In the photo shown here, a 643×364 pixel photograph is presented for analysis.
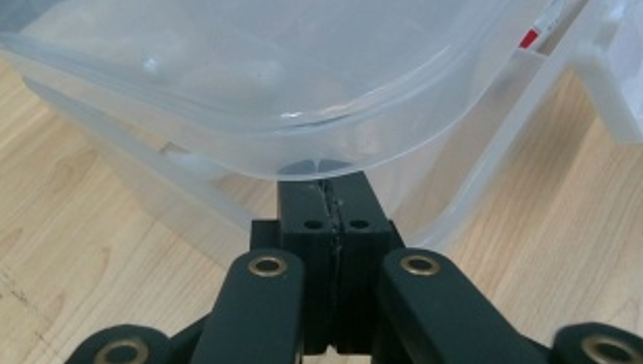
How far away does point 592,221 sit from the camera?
0.742ft

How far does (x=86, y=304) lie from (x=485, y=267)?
19.9cm

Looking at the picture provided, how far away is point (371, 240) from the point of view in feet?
0.286

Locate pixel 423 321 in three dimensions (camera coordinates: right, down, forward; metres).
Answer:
(0.014, 0.020, 0.064)

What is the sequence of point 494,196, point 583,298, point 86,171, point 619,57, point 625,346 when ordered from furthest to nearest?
point 86,171 → point 494,196 → point 583,298 → point 619,57 → point 625,346

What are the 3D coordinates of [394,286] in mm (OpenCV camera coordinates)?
(11, 17, 73)

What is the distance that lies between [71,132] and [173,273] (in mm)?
139

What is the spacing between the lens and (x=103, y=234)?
0.801 ft

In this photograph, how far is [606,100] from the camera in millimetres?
177

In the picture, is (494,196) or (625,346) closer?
(625,346)

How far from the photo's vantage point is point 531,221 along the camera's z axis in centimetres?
22.8

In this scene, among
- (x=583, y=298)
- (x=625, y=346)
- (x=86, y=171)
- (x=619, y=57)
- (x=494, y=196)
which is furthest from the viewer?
(x=86, y=171)

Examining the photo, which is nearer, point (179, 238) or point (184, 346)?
point (184, 346)

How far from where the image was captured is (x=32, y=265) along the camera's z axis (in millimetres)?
236

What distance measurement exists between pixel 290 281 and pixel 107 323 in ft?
0.597

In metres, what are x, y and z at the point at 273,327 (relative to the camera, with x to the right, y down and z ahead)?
(-0.007, 0.020, 0.062)

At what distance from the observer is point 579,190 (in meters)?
0.236

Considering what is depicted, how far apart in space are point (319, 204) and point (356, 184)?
0.060 feet

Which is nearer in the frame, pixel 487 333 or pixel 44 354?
pixel 487 333

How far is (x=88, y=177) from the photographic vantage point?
10.58 inches

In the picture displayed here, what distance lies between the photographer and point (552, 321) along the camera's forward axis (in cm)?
20.1

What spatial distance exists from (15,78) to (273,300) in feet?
1.197
